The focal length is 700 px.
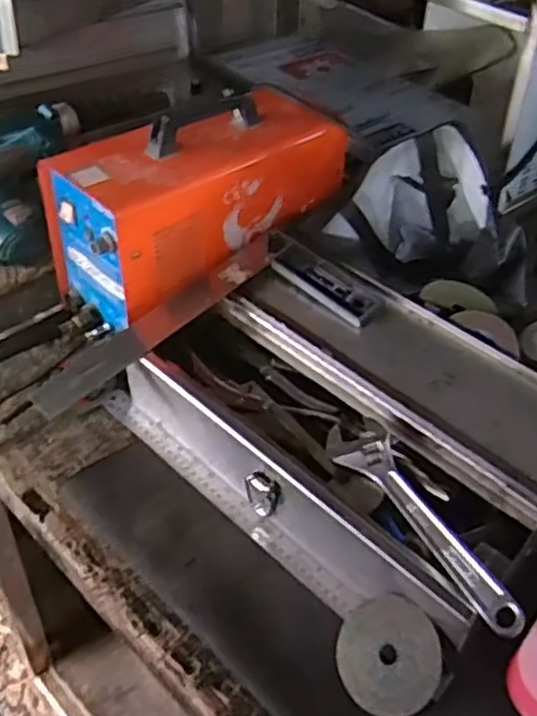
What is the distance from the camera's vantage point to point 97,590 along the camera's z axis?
717mm

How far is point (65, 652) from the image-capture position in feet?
4.502

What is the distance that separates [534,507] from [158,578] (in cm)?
35.9

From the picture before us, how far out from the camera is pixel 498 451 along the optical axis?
0.691m

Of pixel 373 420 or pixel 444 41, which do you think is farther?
pixel 444 41

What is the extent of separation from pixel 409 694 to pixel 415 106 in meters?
1.048

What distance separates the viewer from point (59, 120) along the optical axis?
955 millimetres

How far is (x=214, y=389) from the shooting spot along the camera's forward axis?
782 mm

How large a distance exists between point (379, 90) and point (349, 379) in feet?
2.682

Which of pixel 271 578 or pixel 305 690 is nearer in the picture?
pixel 305 690

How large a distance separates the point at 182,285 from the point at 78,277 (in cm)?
13.3

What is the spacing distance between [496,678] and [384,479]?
189 mm

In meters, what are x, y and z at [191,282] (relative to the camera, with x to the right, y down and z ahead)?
(-0.097, -0.099, 0.908)

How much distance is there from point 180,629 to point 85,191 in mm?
447

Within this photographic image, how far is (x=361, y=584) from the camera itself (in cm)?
69.1

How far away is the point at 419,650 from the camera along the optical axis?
0.620 metres

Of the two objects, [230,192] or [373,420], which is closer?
[373,420]

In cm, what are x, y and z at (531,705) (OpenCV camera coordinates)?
(21.9, 28.2, 60.7)

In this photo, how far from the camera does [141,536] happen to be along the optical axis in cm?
74.3

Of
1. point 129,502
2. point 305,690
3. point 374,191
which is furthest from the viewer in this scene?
point 374,191

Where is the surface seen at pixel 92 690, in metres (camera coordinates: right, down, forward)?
(-0.295, 0.559, 1.339)

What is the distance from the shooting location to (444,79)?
155.9cm

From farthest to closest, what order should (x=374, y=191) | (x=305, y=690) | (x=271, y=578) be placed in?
1. (x=374, y=191)
2. (x=271, y=578)
3. (x=305, y=690)
